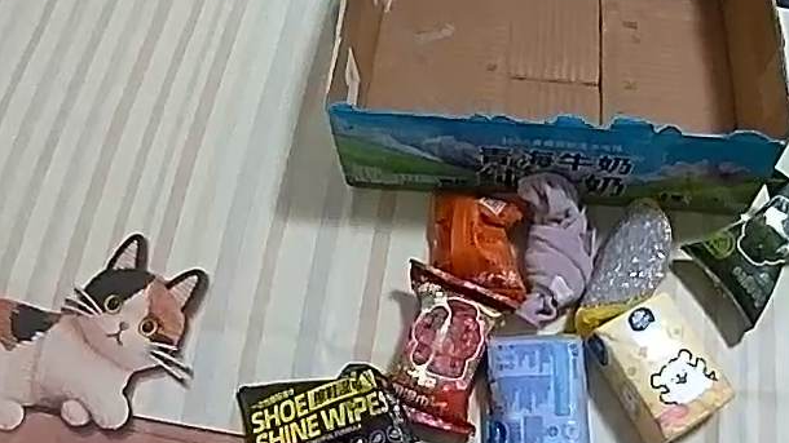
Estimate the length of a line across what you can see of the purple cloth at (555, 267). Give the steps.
Real size ≈ 11.0 cm
Opposite edges: (555, 174), (556, 318)
Size in the image = √((556 - 555)² + (318 - 174)²) = 144 px
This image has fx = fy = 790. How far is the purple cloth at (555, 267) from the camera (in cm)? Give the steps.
Distance from the camera = focal length × real size / size in the image = 790 × 11.0 / 144 = 60.3 cm
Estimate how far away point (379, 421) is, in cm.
52.0
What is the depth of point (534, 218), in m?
0.603
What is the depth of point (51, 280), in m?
0.598
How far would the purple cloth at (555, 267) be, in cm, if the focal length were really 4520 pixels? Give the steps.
Distance from the camera = focal length × real size / size in the image = 4520 × 11.0 / 144 = 345.3 cm
